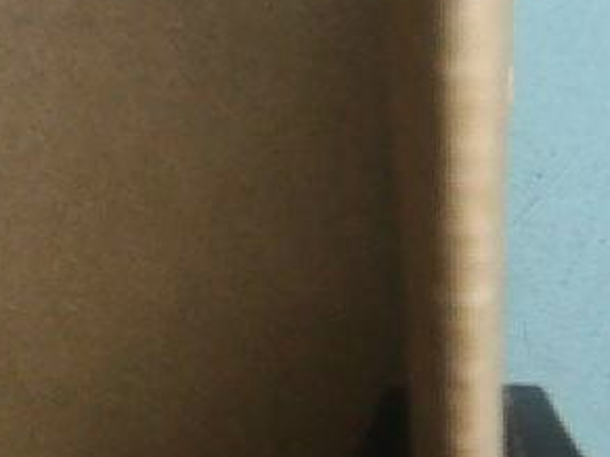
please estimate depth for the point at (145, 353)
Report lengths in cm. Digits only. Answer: 18.5
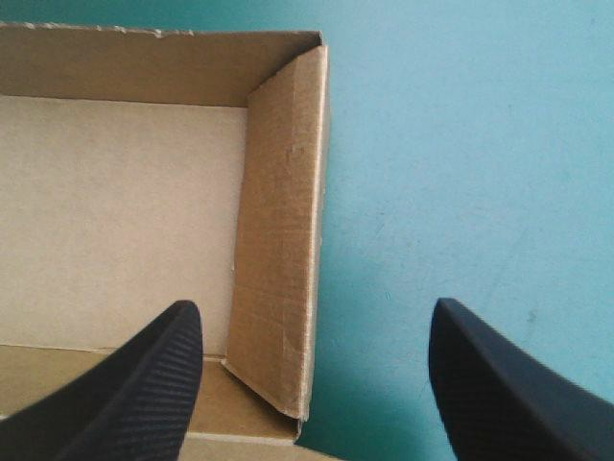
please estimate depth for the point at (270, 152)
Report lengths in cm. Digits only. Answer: 27.8
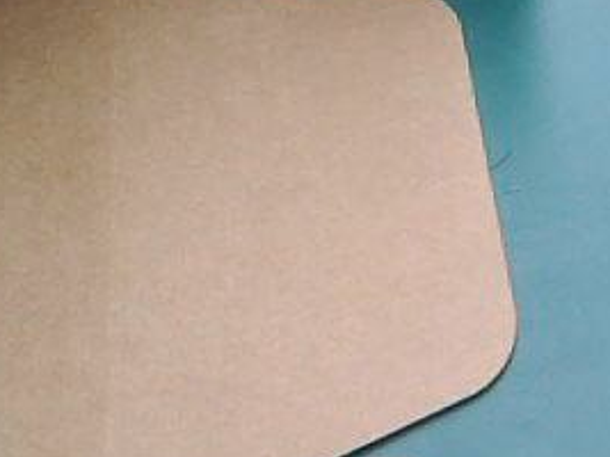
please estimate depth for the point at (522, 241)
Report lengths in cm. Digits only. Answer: 27.3
